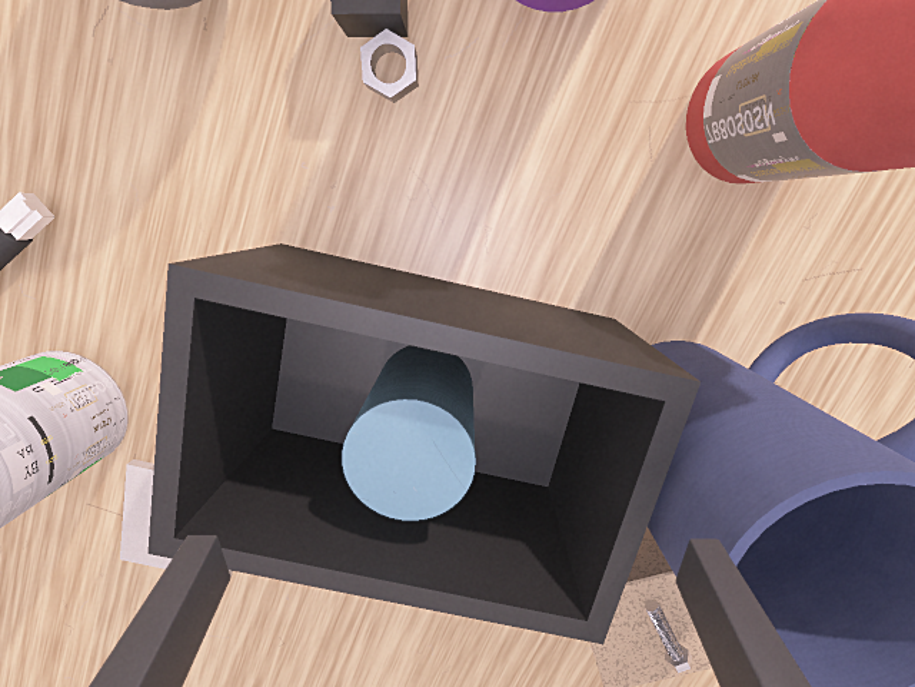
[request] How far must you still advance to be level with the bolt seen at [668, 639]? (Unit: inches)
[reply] Along where the gripper points, the separation between its tips and the bolt seen at [668, 639] is 2.0 inches.
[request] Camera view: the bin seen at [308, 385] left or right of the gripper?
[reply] The side of the gripper that the bin seen at [308, 385] is on is the left.
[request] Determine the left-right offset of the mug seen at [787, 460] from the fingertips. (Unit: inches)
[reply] To be in line with the mug seen at [787, 460], the fingertips should slide 3.1 inches to the right.
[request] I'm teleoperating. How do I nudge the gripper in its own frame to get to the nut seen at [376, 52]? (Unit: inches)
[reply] For the jaws to reach the nut seen at [376, 52], they need to travel 1.1 inches to the left, 3.7 inches up and 5.5 inches forward.
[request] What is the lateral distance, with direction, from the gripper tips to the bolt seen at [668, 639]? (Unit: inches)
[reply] I need to move sideways to line up with the bolt seen at [668, 639], and the move is 3.4 inches to the right.
